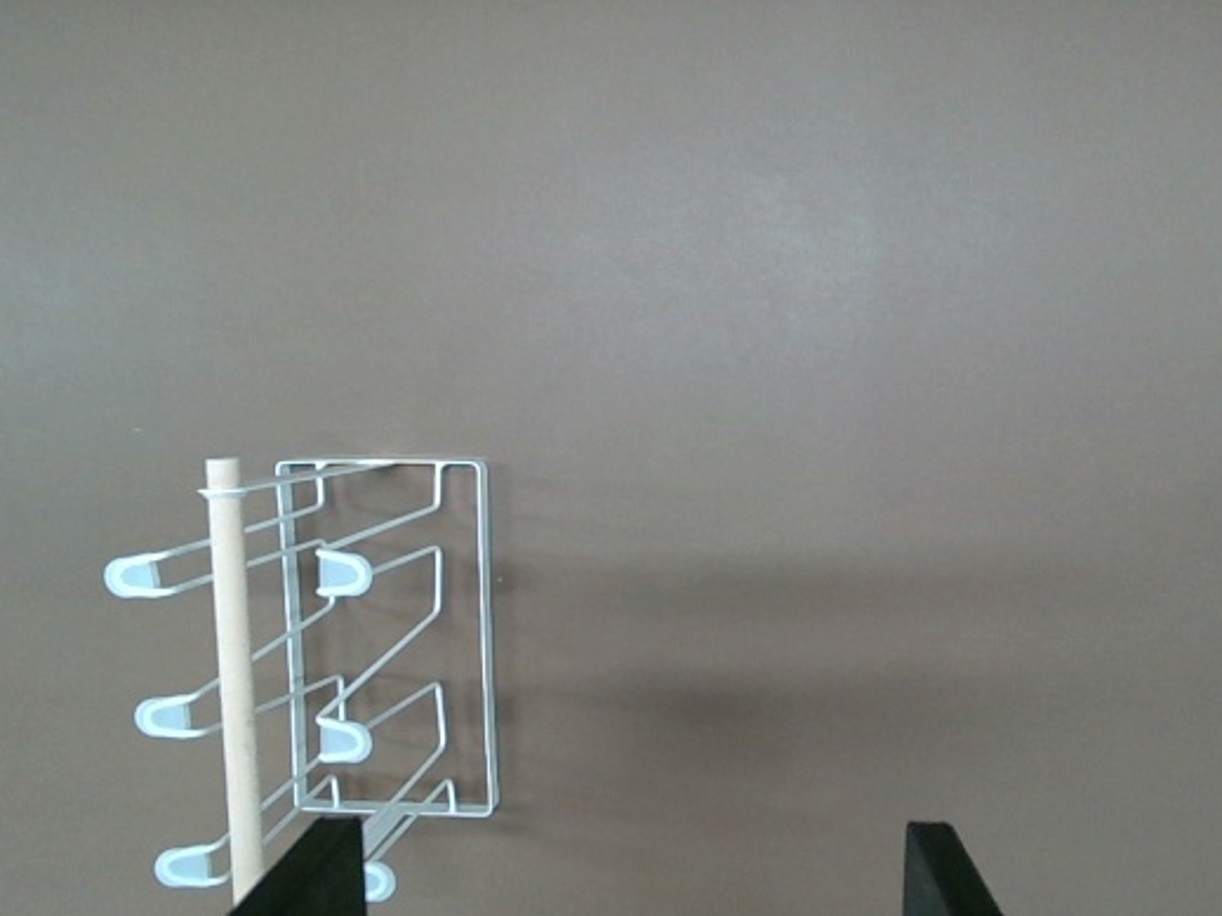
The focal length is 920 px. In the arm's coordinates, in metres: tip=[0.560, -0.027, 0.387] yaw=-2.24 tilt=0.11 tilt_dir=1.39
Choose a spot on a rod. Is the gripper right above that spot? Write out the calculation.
Rod: pixel (236, 667)
Spot straight below the gripper: (745, 503)
Offset right in the image: about -0.214 m
Offset up in the image: about -0.043 m
Image right, in the arm's axes = (cos(yaw), sin(yaw)) = (cos(-2.24), sin(-2.24)) = (-0.620, -0.784)
Image up, in the arm's axes = (-sin(yaw), cos(yaw)) = (0.784, -0.620)
Move = offset right * image right + offset up * image up = -0.214 * (-0.620, -0.784) + (-0.043) * (0.784, -0.620) = (0.099, 0.194) m
Target = tip + move = (0.560, -0.027) + (0.099, 0.194) = (0.659, 0.167) m
Distance to move = sqrt(0.099^2 + 0.194^2) = 0.218 m
Lined up (within 0.02 m)? 0.218 >= 0.02, so no
